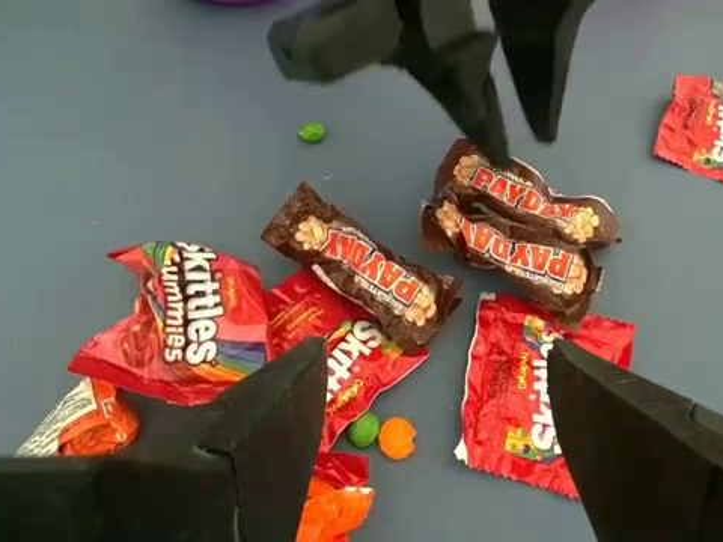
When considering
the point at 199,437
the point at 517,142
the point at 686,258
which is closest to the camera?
the point at 199,437

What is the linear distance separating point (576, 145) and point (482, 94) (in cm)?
11.7

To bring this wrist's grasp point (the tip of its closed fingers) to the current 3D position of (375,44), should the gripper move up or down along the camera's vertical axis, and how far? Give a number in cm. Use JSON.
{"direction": "up", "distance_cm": 9.5}

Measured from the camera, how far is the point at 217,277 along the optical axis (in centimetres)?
21.2

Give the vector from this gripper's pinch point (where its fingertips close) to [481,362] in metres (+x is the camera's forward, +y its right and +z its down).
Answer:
(0.106, 0.035, 0.022)

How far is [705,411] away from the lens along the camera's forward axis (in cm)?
6.9

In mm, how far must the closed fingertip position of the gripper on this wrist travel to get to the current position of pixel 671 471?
52

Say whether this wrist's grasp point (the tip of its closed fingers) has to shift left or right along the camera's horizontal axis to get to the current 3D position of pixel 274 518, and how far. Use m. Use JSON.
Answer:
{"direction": "left", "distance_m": 0.031}

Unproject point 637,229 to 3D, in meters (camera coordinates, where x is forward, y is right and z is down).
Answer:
(0.258, 0.153, -0.023)

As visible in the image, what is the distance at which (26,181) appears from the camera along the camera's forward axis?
27.2 cm

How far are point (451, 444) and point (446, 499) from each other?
0.02 meters

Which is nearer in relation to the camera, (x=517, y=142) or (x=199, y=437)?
(x=199, y=437)

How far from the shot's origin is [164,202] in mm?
265

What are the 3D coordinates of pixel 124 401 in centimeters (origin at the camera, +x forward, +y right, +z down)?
(19.3, -9.1, 5.0)

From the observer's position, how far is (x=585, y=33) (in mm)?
347

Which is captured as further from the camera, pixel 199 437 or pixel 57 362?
pixel 57 362

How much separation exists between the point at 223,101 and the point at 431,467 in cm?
24.2

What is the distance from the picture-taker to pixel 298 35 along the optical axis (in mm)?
158

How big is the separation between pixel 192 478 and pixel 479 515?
17.0 centimetres

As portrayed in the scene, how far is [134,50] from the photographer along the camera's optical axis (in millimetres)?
329

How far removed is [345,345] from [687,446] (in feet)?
0.53

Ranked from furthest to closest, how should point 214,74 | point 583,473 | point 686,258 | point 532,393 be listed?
point 214,74 → point 686,258 → point 532,393 → point 583,473

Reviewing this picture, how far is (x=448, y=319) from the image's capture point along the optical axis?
9.03 inches

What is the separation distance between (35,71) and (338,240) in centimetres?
24.0

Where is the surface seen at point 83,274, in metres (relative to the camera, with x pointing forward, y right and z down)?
(0.243, -0.133, 0.002)

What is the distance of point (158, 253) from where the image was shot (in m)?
0.21
